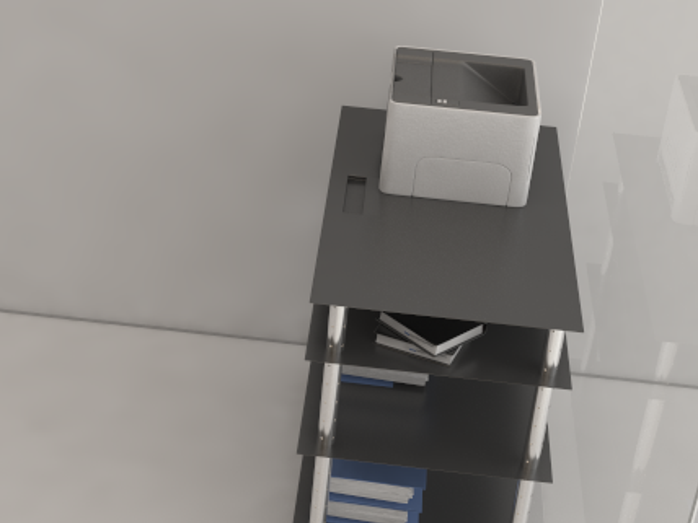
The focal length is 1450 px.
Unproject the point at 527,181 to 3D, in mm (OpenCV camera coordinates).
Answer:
(415, -186, 3400)

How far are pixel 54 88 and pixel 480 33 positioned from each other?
46.5 inches

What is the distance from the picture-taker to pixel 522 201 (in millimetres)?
3424

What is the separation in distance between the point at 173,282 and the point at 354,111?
86 centimetres

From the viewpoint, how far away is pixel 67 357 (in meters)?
4.21

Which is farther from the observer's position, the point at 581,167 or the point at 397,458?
the point at 581,167

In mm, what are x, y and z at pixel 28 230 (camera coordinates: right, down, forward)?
(-948, -92, 4238)

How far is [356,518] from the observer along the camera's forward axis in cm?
348

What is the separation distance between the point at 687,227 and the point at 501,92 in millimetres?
1197

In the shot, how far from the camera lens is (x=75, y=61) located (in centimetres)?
395

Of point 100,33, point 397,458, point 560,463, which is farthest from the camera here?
point 100,33

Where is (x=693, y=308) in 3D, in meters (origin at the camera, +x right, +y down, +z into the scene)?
(0.55, 0.08, 2.36)

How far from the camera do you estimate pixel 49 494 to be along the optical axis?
3.69 m

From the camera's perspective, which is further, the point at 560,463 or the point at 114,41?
the point at 114,41

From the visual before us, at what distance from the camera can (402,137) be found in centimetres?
335

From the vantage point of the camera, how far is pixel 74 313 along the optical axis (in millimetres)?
4379

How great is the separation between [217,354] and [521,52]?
126 centimetres

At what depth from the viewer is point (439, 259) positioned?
10.5ft

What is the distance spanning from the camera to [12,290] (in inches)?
171

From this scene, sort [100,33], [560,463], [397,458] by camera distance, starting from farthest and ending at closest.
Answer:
[100,33], [560,463], [397,458]

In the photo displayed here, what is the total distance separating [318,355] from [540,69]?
1213 millimetres

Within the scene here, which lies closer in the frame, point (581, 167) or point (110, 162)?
point (581, 167)

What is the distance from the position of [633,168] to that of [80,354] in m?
1.88
